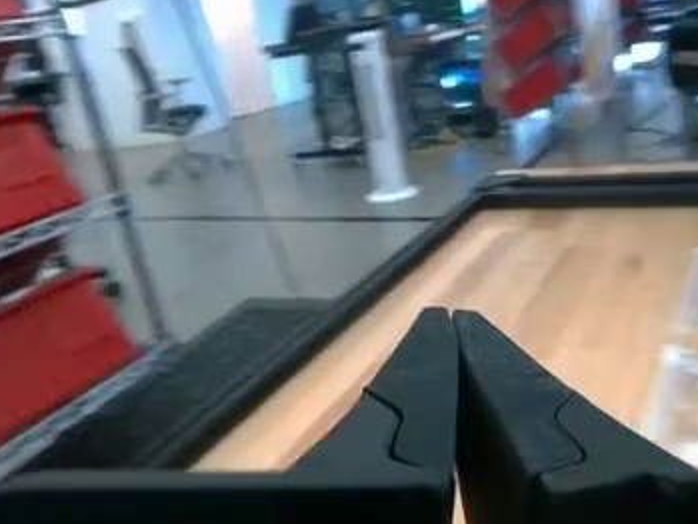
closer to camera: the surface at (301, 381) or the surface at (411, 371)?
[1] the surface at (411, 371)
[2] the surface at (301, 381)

1

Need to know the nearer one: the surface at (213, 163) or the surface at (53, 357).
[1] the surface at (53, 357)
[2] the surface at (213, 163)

1

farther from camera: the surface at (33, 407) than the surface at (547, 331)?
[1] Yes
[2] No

1

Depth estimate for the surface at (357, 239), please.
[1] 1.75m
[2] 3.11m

2

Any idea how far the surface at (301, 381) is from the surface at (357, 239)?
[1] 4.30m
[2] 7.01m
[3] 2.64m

3

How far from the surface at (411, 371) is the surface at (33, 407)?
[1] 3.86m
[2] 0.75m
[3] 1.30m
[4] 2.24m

3

